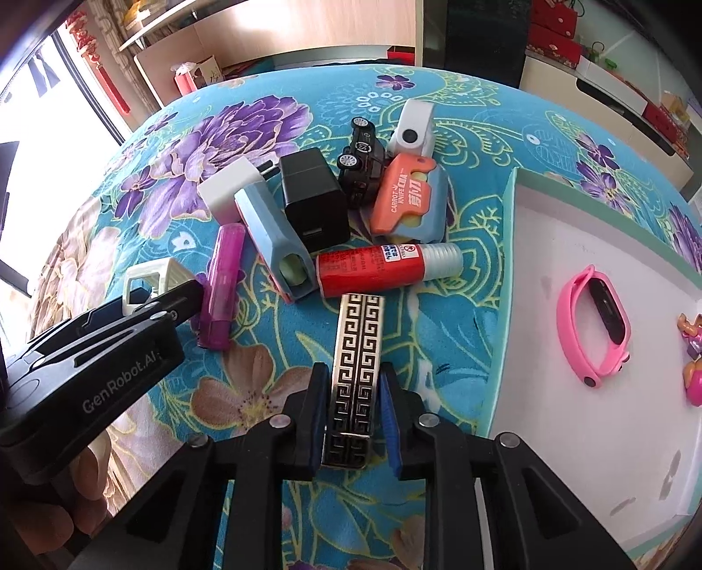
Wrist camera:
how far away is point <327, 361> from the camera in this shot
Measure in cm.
12.8 cm
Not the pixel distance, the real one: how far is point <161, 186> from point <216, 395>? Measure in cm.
22.2 cm
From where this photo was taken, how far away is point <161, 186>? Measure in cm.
20.6 cm
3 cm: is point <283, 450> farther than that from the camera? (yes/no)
yes
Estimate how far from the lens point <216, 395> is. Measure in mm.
124 mm
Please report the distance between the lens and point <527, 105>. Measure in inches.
7.7 in
